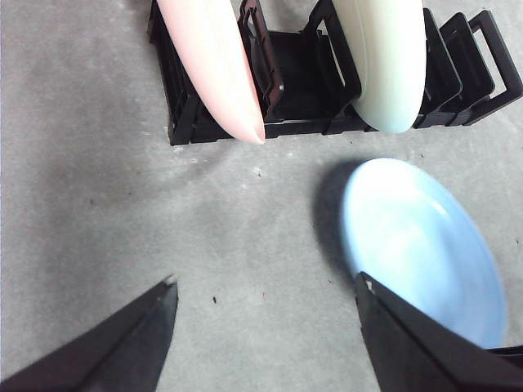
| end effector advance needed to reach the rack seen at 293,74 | 30.9 centimeters |
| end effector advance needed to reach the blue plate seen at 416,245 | 25.1 centimeters |
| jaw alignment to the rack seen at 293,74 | 2.6 centimeters to the right, then 5.4 centimeters up |
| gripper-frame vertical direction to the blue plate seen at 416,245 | down |
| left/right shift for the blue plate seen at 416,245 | 15.8 centimeters to the right |
